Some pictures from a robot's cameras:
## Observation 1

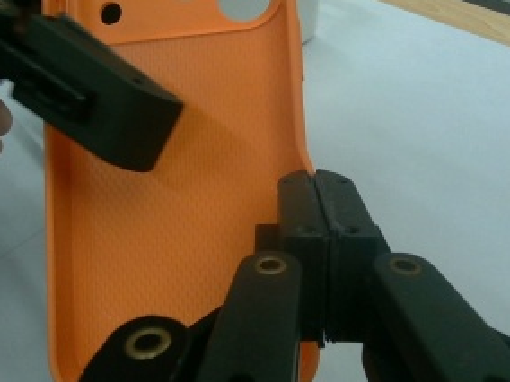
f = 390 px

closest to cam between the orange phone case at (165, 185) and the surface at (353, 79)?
Should be the orange phone case at (165, 185).

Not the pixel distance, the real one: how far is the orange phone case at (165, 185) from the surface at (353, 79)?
10.9 inches

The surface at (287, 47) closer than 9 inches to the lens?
Yep.

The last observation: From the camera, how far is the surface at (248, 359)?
It's about 2.0 inches away.

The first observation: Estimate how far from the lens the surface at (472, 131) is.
The depth is 12.1 inches.

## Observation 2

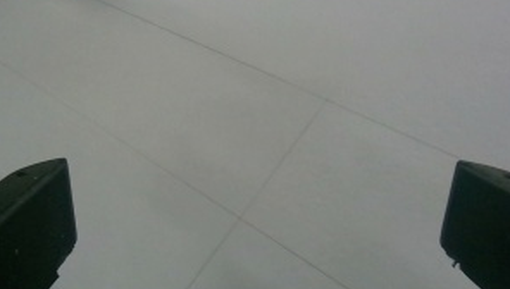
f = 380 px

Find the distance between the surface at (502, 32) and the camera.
Roughly 10.0 inches.

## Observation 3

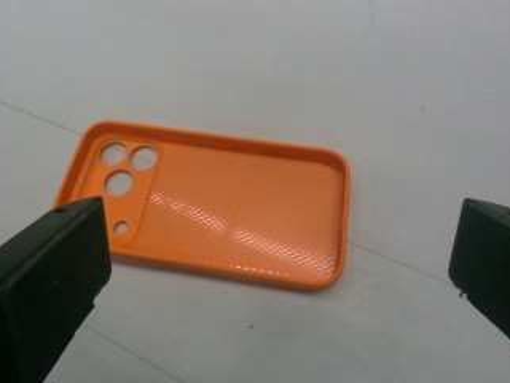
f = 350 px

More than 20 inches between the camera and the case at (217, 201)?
Nope.

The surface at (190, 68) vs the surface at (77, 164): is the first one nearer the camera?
Nope.

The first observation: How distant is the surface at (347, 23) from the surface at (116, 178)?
Around 14.5 inches.

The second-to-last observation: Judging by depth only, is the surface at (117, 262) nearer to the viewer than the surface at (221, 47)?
Yep.

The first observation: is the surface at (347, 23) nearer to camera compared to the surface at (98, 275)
Nope.

